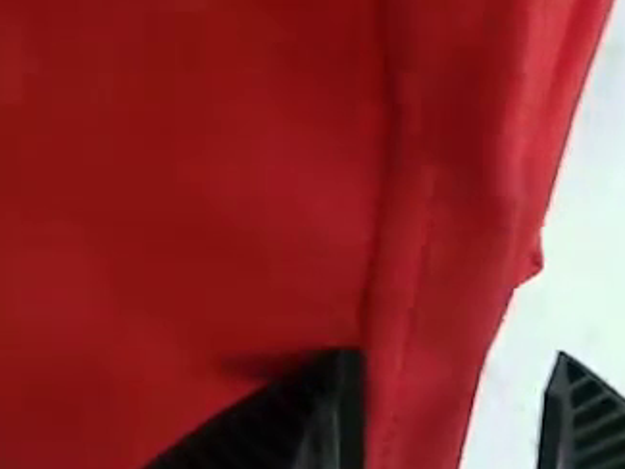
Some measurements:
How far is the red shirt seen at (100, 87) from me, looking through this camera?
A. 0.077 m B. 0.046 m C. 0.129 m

C

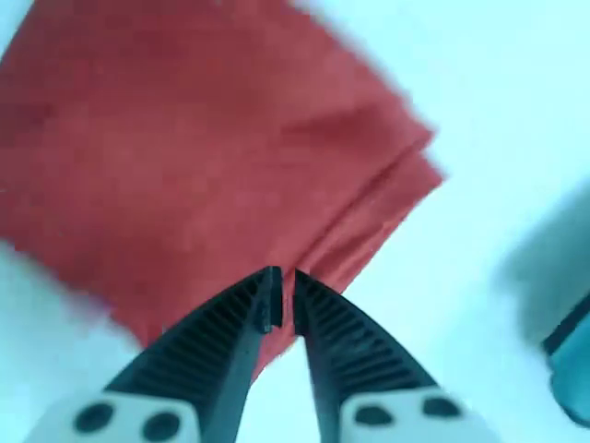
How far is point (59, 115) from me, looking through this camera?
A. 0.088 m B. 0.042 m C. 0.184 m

C

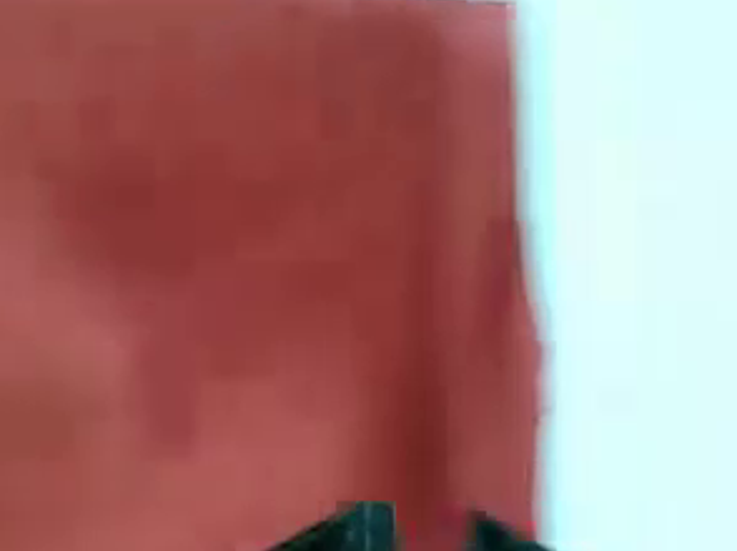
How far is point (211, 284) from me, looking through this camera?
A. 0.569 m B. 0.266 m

B

